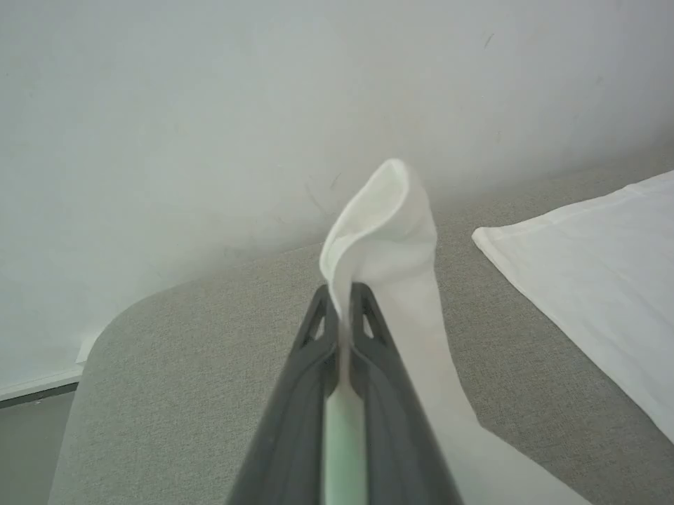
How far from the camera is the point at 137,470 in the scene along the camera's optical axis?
0.926 ft

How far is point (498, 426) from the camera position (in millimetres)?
234

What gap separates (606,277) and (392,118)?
26.7 cm

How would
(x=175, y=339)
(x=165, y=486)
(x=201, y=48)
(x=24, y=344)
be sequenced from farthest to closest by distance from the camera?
(x=24, y=344) > (x=175, y=339) > (x=201, y=48) > (x=165, y=486)

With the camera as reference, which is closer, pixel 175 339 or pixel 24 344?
pixel 175 339

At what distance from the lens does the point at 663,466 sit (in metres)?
0.194

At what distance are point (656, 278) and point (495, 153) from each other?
242 mm

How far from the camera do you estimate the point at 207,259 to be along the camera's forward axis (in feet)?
1.789

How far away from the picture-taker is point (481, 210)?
37.6 cm

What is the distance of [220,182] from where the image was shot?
17.26 inches

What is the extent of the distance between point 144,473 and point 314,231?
1.121 feet

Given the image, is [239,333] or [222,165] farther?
[222,165]

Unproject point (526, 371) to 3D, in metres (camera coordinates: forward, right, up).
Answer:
(0.252, 0.142, -0.090)

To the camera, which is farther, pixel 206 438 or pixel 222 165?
pixel 222 165

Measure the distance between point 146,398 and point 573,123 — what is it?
574mm

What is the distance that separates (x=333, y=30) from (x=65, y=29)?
233mm

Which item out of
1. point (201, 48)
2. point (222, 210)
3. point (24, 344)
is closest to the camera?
point (201, 48)

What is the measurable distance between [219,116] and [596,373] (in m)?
0.412

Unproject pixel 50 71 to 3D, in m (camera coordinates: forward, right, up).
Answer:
(0.317, -0.266, 0.168)

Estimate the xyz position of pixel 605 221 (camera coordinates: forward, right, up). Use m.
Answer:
(0.316, 0.261, 0.030)

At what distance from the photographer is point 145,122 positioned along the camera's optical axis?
1.200 ft

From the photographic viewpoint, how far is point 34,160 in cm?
38.4

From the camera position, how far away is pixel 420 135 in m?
0.412
